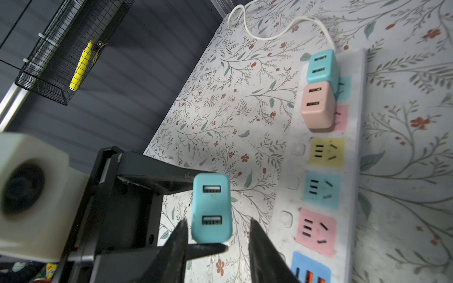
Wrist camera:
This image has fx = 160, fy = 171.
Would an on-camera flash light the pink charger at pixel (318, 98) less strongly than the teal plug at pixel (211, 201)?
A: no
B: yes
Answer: B: yes
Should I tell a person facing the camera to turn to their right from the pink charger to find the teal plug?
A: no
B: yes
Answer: B: yes
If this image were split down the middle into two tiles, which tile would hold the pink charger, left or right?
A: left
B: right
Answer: B: right
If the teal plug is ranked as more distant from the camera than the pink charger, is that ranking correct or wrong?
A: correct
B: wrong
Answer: B: wrong
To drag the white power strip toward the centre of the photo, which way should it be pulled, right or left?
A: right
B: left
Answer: B: left
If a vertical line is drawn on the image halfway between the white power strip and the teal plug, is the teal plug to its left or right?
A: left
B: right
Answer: A: left
